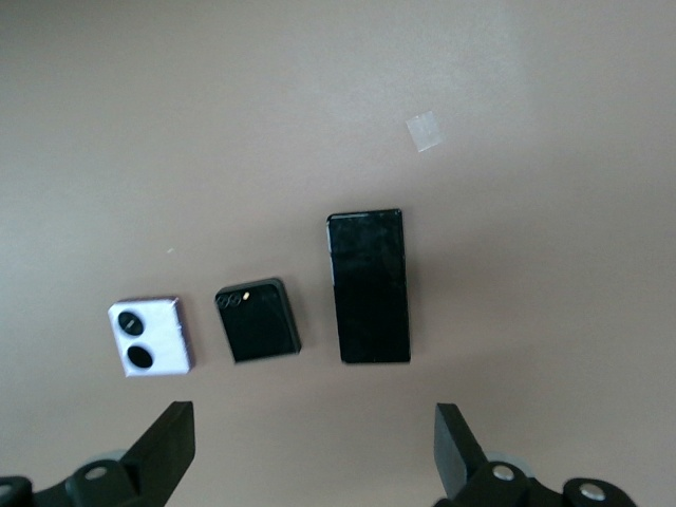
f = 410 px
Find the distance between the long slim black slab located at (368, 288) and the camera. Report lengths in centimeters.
40 cm.
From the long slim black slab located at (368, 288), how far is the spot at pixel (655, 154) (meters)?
0.28 m.
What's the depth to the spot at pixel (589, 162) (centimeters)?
36 cm.
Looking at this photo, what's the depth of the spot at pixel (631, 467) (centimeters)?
43 cm.
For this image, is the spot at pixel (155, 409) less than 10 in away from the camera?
No.
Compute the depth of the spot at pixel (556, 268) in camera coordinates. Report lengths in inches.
15 in.
